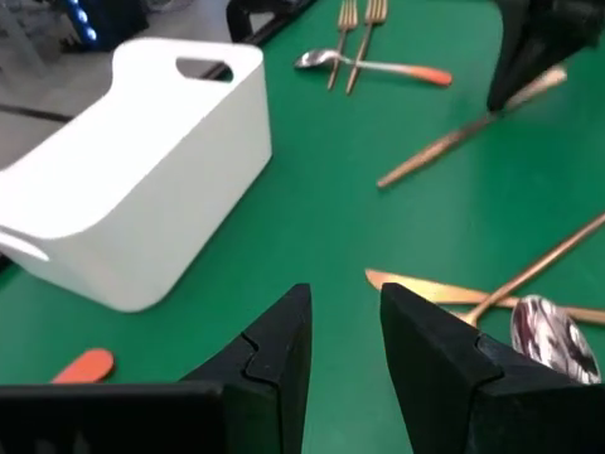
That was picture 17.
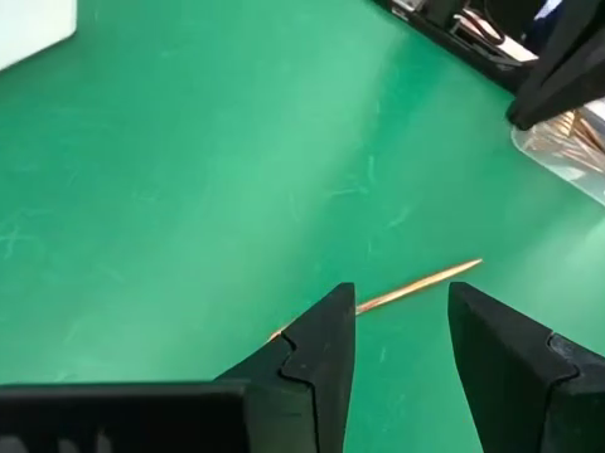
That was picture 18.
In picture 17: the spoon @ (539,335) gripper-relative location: Right 9.4cm / down 5.1cm / forward 6.0cm
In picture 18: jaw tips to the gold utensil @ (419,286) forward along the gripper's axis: 21.6cm
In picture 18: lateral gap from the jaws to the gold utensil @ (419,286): Right 3.4cm
